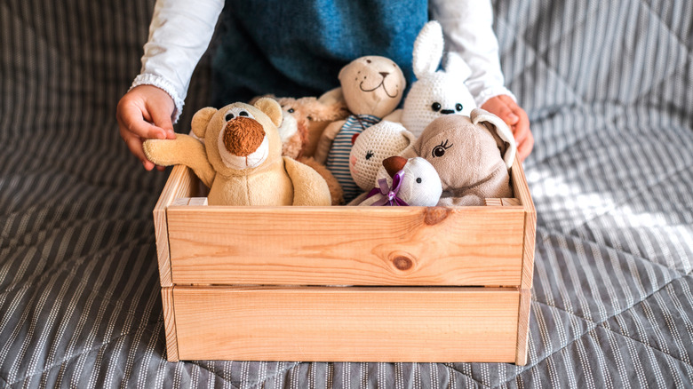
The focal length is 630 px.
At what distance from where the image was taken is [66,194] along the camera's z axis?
1.10 m

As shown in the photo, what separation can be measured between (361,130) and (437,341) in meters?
0.33

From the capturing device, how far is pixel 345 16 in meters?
1.01

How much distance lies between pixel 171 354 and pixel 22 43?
835 mm

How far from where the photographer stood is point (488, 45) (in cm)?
107

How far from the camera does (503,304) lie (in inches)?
26.8

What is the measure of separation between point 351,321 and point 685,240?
0.58 meters

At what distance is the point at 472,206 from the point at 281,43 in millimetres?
510

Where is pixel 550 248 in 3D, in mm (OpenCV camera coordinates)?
(314, 83, 964)

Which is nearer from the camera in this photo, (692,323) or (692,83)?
(692,323)

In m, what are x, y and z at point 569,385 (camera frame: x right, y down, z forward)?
(0.25, 0.22, 0.71)

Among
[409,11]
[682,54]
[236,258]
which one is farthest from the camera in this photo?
[682,54]

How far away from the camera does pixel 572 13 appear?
120 cm

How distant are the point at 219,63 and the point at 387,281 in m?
0.59

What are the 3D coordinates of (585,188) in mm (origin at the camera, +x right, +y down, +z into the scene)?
(426, -10, 1120)

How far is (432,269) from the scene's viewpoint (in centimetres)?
66

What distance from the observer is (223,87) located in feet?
3.57

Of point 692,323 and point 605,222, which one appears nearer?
point 692,323

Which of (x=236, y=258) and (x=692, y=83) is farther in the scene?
(x=692, y=83)

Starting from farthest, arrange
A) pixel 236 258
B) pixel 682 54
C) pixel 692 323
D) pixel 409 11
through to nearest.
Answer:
pixel 682 54 > pixel 409 11 > pixel 692 323 > pixel 236 258

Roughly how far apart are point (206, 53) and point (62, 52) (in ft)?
0.98

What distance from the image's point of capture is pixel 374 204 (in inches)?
28.6

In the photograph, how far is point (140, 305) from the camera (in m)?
0.83
